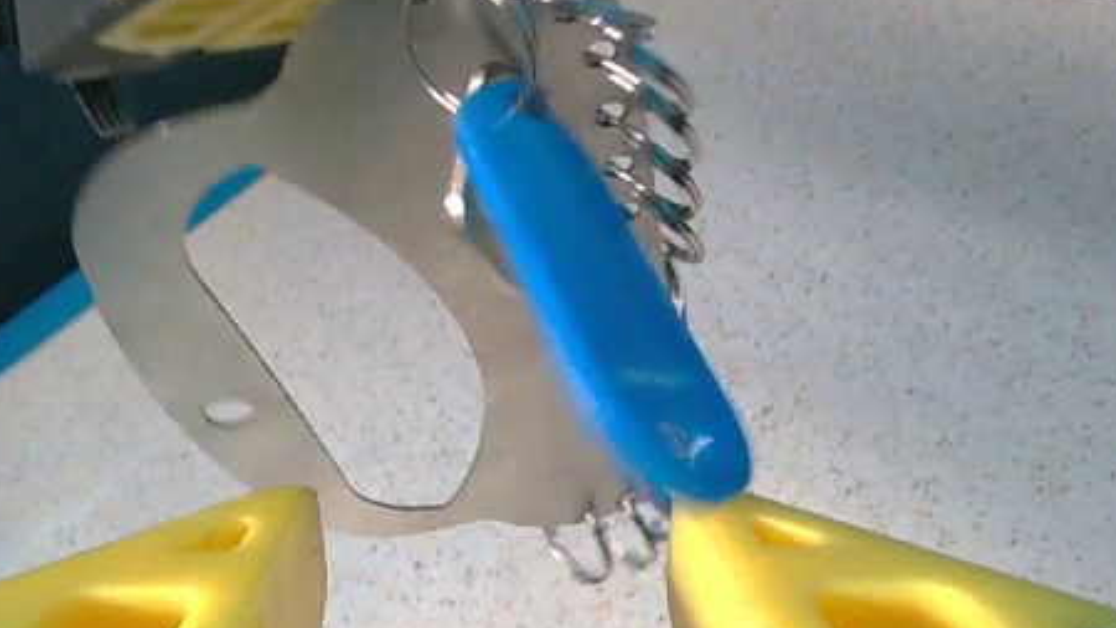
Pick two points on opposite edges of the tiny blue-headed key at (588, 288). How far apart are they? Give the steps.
Actual size ≈ 4.6 cm
Edges: (480, 90), (704, 500)
Size in the image = √((704 − 480)² + (500 − 90)²) = 467 px
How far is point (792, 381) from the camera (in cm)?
45.5
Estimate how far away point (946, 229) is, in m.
0.488
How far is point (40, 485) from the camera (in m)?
0.592
